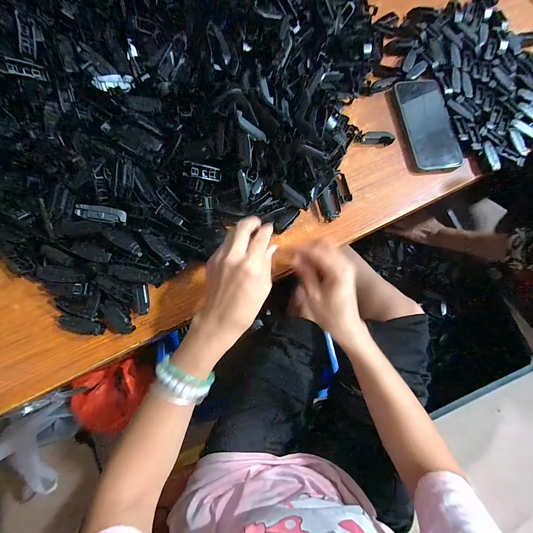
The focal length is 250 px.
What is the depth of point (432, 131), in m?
0.398
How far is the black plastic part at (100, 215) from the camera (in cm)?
28.7
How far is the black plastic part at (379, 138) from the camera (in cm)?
39.8
